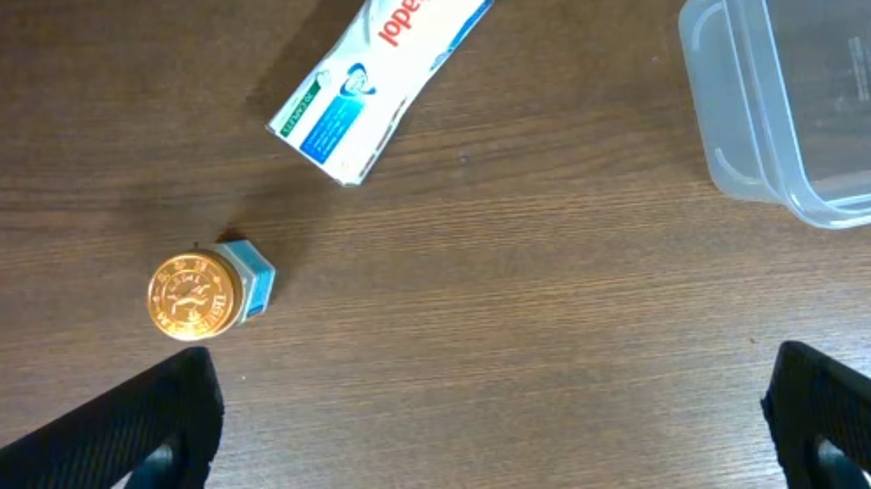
left or right the container @ (870,16): right
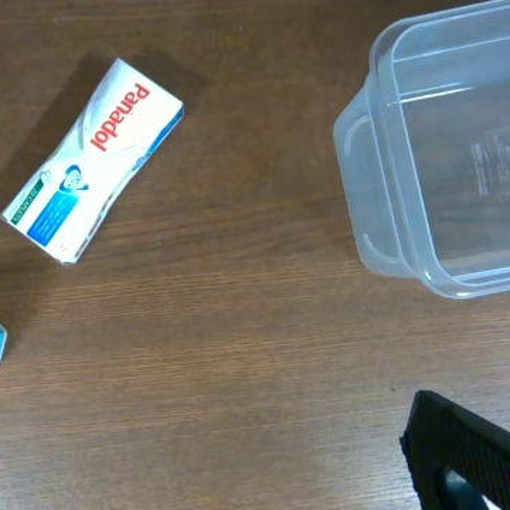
left or right the container @ (488,126): right
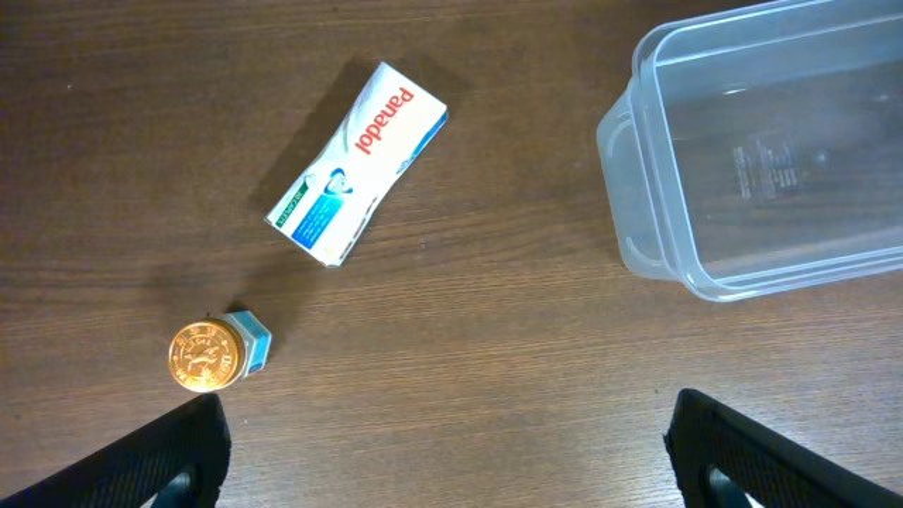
left or right the container @ (751,131): right
